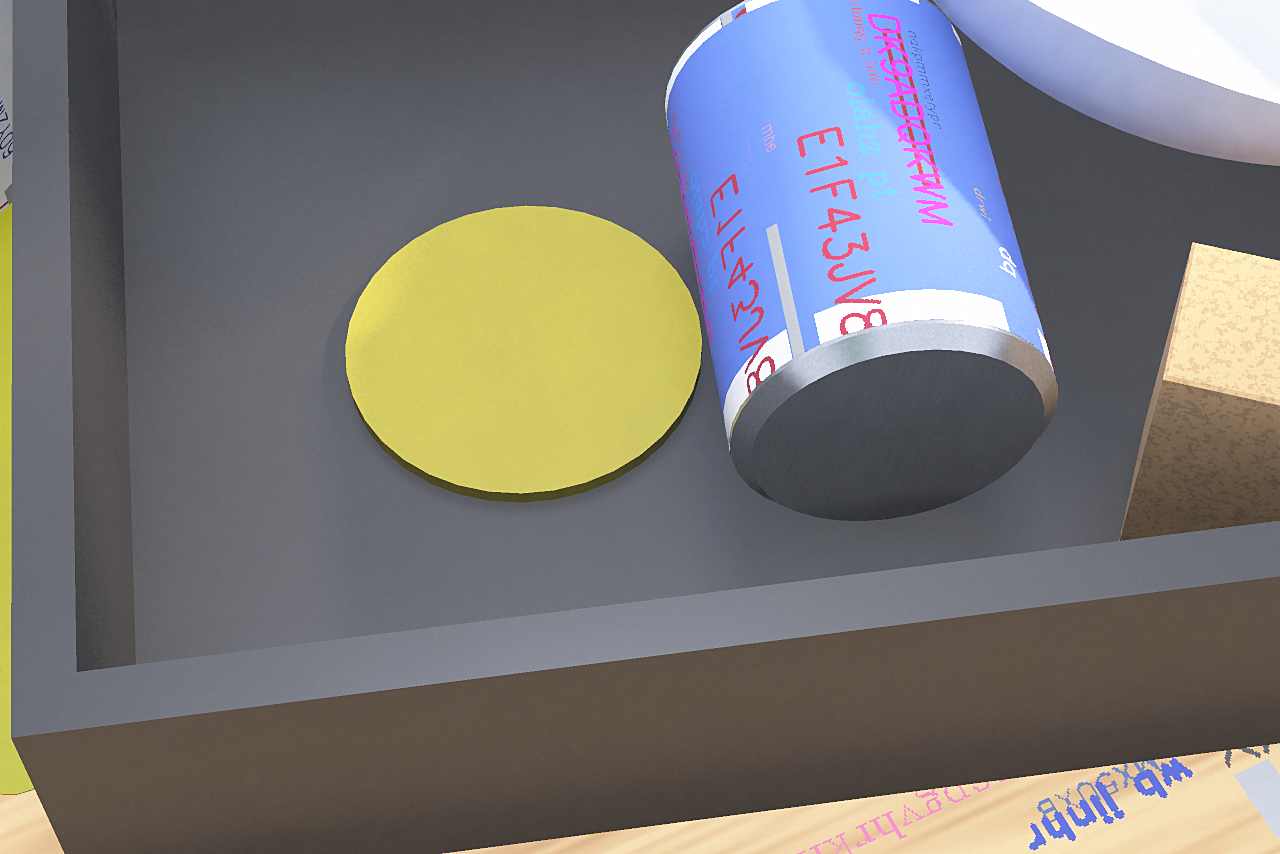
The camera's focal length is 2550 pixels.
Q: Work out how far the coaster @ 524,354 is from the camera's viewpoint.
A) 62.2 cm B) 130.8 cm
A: A
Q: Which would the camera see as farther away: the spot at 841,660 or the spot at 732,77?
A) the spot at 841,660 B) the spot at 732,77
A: B
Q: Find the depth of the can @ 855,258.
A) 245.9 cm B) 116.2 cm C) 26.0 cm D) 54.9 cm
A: D
